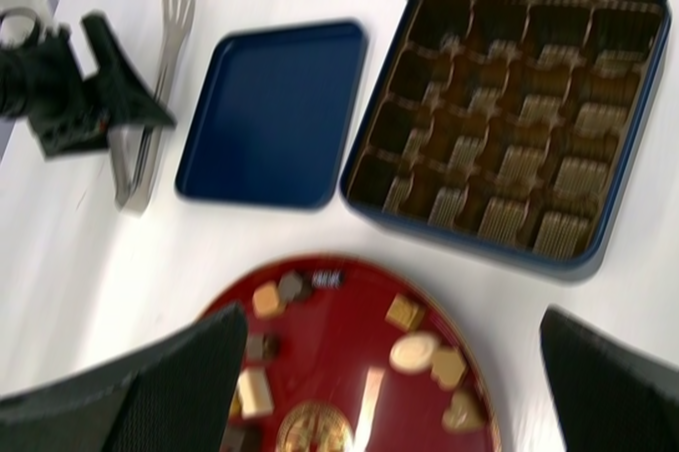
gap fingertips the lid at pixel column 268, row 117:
388 mm.
